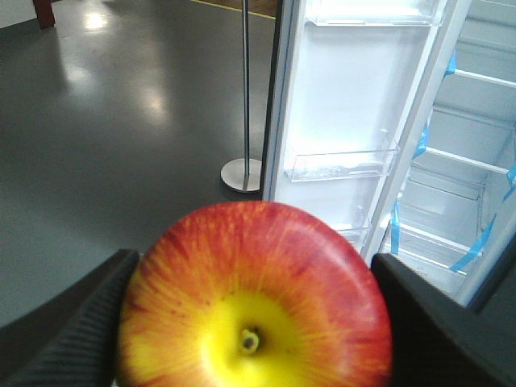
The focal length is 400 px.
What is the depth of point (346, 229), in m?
1.205
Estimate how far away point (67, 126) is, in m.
2.361
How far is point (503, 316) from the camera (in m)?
1.212
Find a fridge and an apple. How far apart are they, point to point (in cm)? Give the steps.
Fridge: at (391, 109), depth ≈ 98.3 cm
Apple: at (250, 296), depth ≈ 9.0 cm
Difference across the image ≈ 38.9 cm
Depth difference = 98.3 - 9.0 = 89.3 cm
Distance = √(difference across the image² + depth difference²) = √(38.9² + 89.3²) = 97.4 cm
